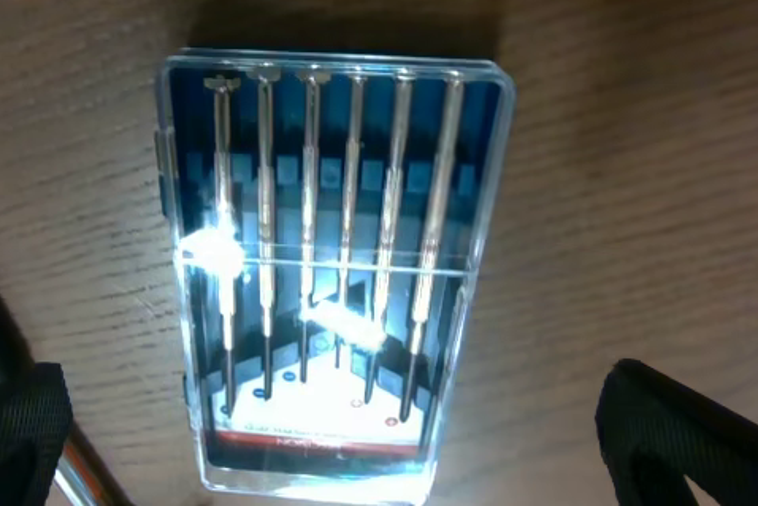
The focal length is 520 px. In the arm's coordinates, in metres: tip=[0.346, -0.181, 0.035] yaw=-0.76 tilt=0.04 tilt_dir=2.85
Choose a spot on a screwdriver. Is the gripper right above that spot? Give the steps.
Screwdriver: at (457, 86)
Going straight down, the gripper lands at: (316, 281)
Offset right in the picture ≈ 0.029 m
Offset up in the picture ≈ 0.051 m
Picture right, in the arm's axes = (cos(yaw), sin(yaw)) = (cos(-0.76), sin(-0.76)) = (0.725, -0.689)
Picture up, in the arm's axes = (-sin(yaw), cos(yaw)) = (0.689, 0.725)
Move = offset right * picture right + offset up * picture up = 0.029 * (0.725, -0.689) + 0.051 * (0.689, 0.725) = (0.056, 0.017) m
Target = tip + move = (0.346, -0.181) + (0.056, 0.017) = (0.402, -0.164) m
Length of the move = sqrt(0.056^2 + 0.017^2) = 0.059 m
Lined up (within 0.02 m)? 0.059 >= 0.02, so no
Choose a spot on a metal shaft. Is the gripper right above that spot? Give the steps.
Metal shaft: at (216, 84)
Going straight down, the gripper lands at: (316, 281)
Offset right in the picture ≈ -0.022 m
Offset up in the picture ≈ 0.051 m
Picture right, in the arm's axes = (cos(yaw), sin(yaw)) = (cos(-0.76), sin(-0.76)) = (0.725, -0.689)
Picture up, in the arm's axes = (-sin(yaw), cos(yaw)) = (0.689, 0.725)
Move = offset right * picture right + offset up * picture up = -0.022 * (0.725, -0.689) + 0.051 * (0.689, 0.725) = (0.019, 0.052) m
Target = tip + move = (0.346, -0.181) + (0.019, 0.052) = (0.365, -0.129) m
Length of the move = sqrt(0.019^2 + 0.052^2) = 0.055 m
Lined up (within 0.02 m)? 0.055 >= 0.02, so no
